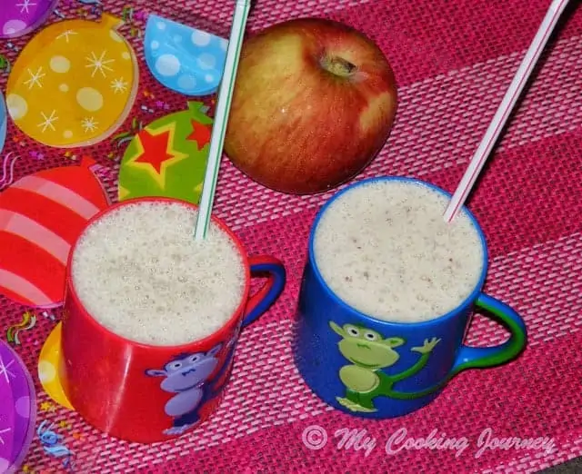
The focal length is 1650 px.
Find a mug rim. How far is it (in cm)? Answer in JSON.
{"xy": [154, 347], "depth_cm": 65.9}
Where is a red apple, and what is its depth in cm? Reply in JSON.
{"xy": [308, 105], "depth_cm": 76.5}
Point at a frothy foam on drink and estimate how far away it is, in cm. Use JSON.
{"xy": [158, 274], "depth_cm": 68.3}
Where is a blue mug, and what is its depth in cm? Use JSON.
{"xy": [389, 348], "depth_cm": 68.7}
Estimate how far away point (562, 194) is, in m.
0.814
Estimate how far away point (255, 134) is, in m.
0.774
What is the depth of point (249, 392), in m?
0.750
